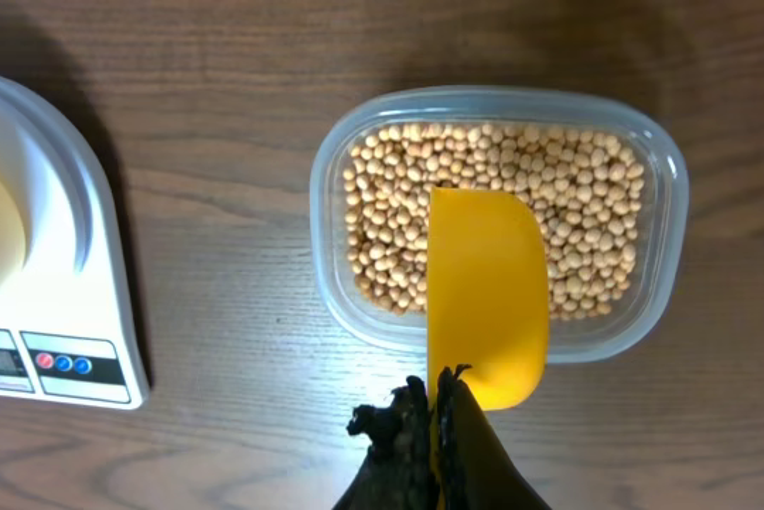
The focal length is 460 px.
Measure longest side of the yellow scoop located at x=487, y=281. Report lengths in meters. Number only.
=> 0.057
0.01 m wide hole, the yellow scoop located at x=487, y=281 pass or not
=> No.
